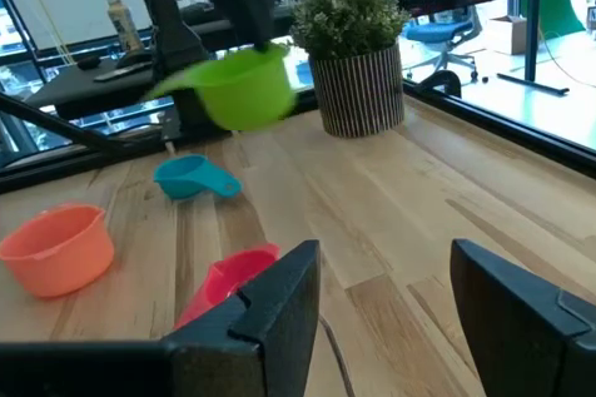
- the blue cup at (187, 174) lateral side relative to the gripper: left
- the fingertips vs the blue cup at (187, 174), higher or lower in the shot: lower
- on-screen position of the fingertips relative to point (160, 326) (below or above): above
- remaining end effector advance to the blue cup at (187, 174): 37.0cm
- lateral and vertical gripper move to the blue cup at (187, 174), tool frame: left: 21.2cm / down: 10.3cm
